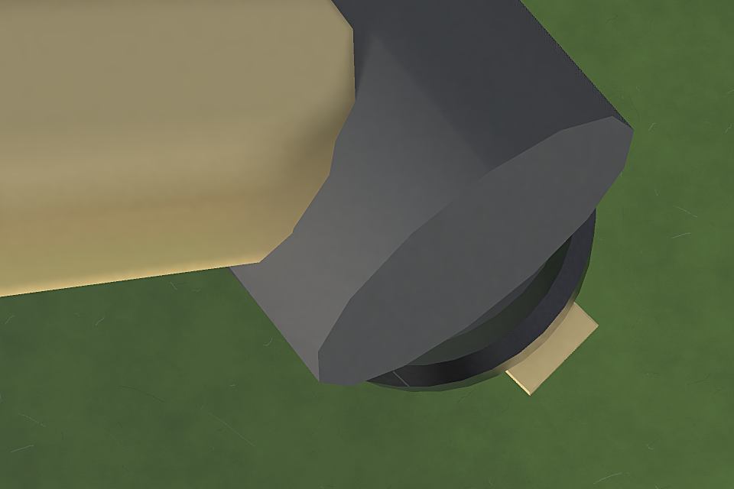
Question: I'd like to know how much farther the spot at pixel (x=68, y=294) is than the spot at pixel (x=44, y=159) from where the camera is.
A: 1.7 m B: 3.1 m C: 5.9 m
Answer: A

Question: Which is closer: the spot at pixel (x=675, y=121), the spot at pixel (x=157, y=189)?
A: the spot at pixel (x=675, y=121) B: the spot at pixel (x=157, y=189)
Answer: B

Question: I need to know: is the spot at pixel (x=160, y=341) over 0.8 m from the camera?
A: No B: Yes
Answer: B

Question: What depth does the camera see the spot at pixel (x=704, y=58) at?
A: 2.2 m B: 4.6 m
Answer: A

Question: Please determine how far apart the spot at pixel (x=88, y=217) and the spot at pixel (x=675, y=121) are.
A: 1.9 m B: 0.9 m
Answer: A

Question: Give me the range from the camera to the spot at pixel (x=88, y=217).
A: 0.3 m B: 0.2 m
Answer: A

